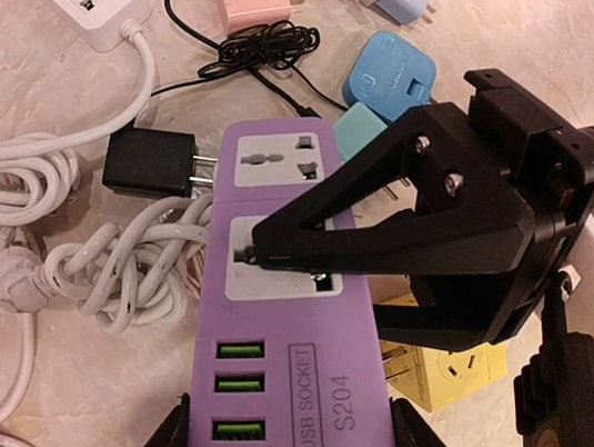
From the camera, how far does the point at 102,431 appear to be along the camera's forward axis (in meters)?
0.208

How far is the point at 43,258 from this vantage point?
20.7cm

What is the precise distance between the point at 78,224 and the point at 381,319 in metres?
0.185

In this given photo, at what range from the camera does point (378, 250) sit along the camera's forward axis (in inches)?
3.86

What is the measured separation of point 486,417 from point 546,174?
10.01 inches

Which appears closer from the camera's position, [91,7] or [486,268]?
[486,268]

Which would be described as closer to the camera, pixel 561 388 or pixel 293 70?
pixel 561 388

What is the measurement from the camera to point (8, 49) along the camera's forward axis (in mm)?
206

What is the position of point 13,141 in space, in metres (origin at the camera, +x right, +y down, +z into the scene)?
(-0.155, -0.045, 0.173)

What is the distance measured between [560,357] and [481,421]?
0.769 feet

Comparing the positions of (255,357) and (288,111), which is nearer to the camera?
(255,357)

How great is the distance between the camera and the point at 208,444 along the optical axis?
0.077 m

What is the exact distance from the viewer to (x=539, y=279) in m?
0.112

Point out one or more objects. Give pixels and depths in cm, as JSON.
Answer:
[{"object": "power strip", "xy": [275, 343], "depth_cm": 9.5}]

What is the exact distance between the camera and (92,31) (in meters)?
0.197

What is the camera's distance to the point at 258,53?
23.0 cm

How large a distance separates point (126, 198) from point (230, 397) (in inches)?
6.75

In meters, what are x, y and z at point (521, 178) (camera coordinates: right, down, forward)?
(0.067, -0.013, 0.104)
